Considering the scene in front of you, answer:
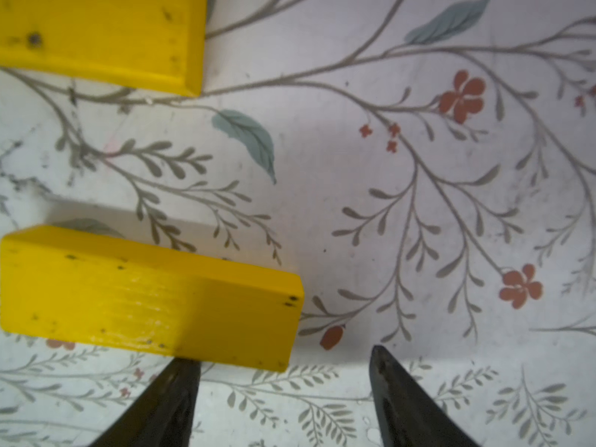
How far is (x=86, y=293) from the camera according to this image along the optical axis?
0.235 ft

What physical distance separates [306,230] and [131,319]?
0.205ft

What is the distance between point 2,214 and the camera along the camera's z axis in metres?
0.077

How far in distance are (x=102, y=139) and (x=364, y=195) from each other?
0.089 meters

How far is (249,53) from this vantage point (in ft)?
0.251

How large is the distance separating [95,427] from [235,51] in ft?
0.475

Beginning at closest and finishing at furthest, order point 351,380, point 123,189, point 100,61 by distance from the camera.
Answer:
point 100,61, point 123,189, point 351,380

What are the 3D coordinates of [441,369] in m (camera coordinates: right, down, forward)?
(0.062, 0.059, 0.113)

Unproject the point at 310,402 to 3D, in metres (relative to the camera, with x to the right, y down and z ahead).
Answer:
(0.005, 0.072, 0.109)

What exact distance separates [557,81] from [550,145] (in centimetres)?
2.0

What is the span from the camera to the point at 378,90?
84mm

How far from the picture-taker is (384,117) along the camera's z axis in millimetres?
86

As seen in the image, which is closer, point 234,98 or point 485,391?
point 234,98

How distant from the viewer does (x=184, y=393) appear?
0.265ft

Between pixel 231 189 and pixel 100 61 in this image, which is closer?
pixel 100 61

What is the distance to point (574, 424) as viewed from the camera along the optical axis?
0.130 metres

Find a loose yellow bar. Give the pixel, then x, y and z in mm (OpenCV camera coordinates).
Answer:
(147, 294), at (-46, 20, 74)

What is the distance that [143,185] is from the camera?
0.081 meters
